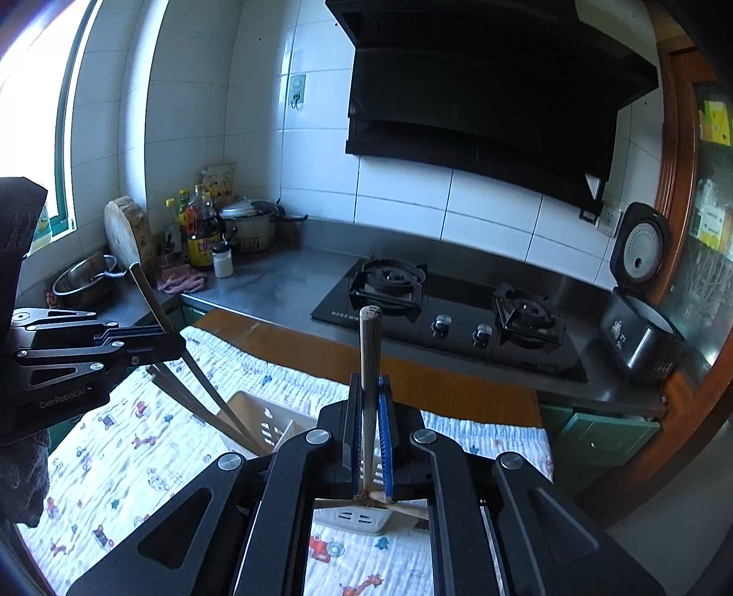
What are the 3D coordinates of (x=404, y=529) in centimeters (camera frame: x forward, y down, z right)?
(27.5, 27.2, 4.9)

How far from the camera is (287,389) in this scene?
465 millimetres

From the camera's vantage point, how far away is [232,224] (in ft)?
2.98

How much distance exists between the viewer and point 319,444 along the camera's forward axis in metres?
0.08

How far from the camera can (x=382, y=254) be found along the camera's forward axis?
1.03 metres

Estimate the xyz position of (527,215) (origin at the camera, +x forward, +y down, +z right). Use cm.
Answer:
(82.3, -33.7, 56.2)

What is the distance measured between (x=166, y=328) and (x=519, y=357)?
710 millimetres

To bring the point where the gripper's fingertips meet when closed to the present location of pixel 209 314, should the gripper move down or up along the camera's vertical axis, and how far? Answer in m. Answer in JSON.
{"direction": "up", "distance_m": 0.030}

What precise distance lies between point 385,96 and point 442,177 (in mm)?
337

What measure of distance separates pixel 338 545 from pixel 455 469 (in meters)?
0.30

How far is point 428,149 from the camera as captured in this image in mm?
776

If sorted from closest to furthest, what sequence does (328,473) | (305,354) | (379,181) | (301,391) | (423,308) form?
(328,473) → (301,391) → (305,354) → (423,308) → (379,181)

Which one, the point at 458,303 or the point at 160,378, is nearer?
the point at 160,378

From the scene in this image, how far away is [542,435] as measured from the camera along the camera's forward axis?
40.2cm

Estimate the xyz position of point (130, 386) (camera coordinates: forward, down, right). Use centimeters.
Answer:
(39.6, 14.5, -45.9)

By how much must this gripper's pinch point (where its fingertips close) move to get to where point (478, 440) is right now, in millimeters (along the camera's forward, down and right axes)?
(271, 173, 184)

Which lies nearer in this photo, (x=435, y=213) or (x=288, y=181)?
(x=435, y=213)

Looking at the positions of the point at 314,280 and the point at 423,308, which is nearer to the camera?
the point at 423,308

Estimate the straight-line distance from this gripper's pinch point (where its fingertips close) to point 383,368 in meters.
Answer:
0.42

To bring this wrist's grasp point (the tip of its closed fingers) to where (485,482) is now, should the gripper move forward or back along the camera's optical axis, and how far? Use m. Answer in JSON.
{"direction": "back", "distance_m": 0.064}

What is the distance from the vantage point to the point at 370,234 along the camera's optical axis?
101.3 cm

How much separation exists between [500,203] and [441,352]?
58.5 centimetres

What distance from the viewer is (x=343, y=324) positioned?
2.207ft

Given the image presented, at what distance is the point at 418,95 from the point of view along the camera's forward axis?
0.66 m

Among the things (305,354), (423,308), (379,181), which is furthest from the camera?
(379,181)

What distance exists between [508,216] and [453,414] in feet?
2.40

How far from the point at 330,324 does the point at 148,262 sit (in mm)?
635
